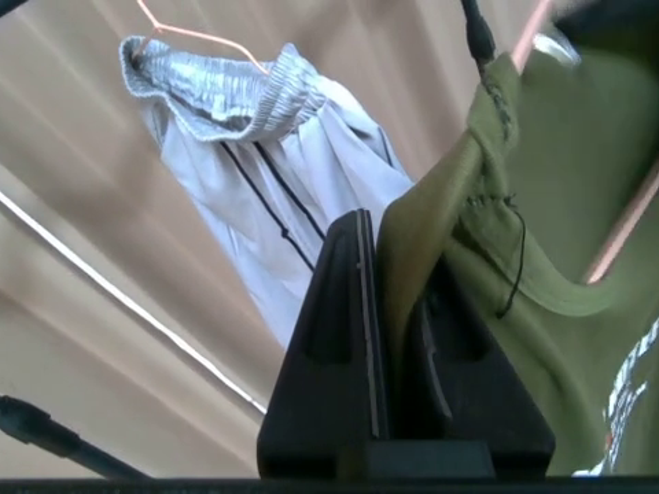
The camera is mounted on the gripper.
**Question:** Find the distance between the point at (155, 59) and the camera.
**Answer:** ~17.6 inches

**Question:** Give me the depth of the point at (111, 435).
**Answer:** ~30.3 inches

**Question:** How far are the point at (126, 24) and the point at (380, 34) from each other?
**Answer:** ~15.3 inches

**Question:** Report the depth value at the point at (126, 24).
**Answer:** ~21.3 inches

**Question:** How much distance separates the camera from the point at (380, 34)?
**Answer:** ~28.7 inches

